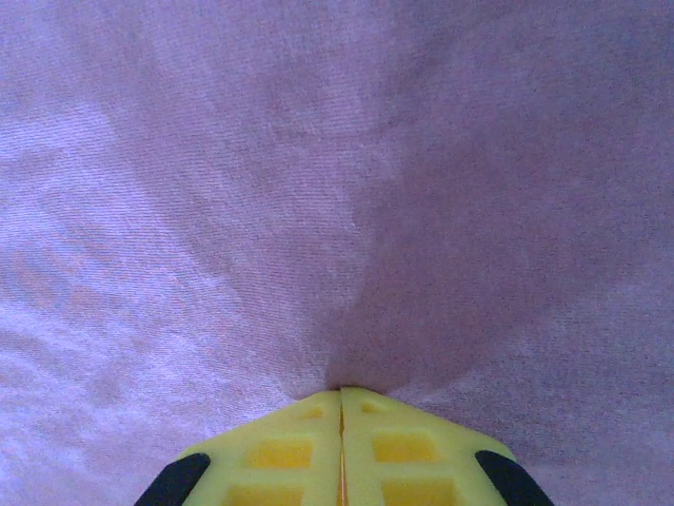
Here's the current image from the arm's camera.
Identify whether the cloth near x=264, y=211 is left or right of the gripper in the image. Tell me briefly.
Relative to the end effector, the cloth near x=264, y=211 falls on the left.

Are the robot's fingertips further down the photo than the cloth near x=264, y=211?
Yes.

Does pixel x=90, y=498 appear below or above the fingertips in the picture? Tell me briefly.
In the picture, pixel x=90, y=498 is below the fingertips.

